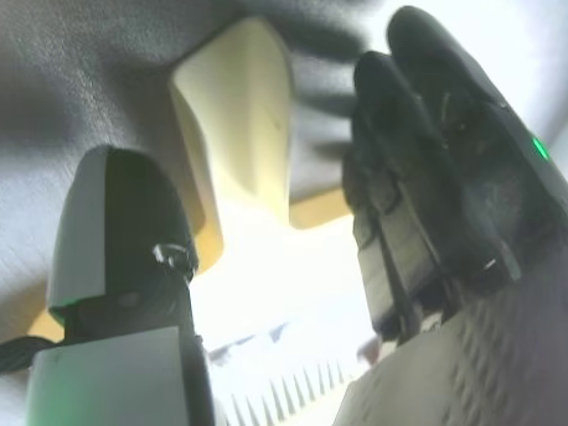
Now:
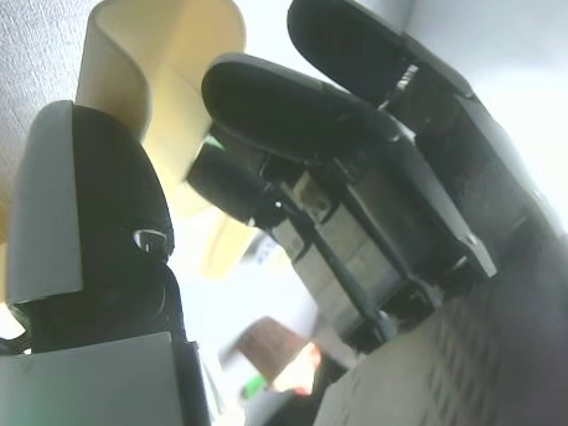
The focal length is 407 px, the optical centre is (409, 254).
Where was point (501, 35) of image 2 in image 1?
out of view
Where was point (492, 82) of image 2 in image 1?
out of view
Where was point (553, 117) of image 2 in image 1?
out of view
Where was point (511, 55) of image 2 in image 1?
out of view
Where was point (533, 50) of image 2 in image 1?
out of view
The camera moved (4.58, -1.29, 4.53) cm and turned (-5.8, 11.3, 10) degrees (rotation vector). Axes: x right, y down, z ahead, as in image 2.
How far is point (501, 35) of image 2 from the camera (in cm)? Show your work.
Same point in image 1: out of view, so can't triangulate
Depth ≈ 23.4 cm
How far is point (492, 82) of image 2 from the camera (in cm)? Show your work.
Same point in image 1: out of view, so can't triangulate
Depth ≈ 25.0 cm
